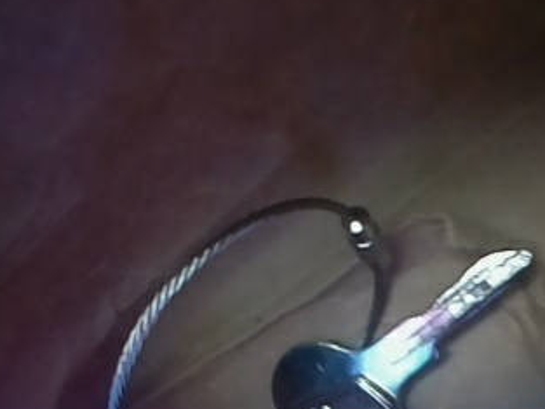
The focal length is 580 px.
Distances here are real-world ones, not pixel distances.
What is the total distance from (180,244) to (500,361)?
0.059m

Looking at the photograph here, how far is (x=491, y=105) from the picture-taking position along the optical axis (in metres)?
0.103

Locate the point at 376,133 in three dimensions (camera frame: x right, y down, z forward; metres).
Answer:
(0.019, -0.013, 0.105)

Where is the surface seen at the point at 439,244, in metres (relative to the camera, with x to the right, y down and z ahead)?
(0.029, 0.007, 0.101)

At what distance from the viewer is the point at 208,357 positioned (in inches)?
4.23

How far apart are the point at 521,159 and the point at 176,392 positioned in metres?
0.076

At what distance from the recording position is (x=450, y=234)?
0.101 metres

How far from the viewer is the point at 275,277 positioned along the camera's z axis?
107 millimetres

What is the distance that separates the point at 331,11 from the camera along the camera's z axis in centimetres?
9.4

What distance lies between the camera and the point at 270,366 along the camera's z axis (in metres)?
0.104

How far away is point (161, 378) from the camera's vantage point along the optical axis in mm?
109

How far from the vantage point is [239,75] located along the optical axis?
9.5 centimetres

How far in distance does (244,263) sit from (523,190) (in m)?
0.051

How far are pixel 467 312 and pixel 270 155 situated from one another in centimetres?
4.3

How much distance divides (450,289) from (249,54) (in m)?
0.051

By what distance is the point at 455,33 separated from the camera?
10.0 cm

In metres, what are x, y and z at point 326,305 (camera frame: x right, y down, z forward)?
(0.010, 0.018, 0.104)
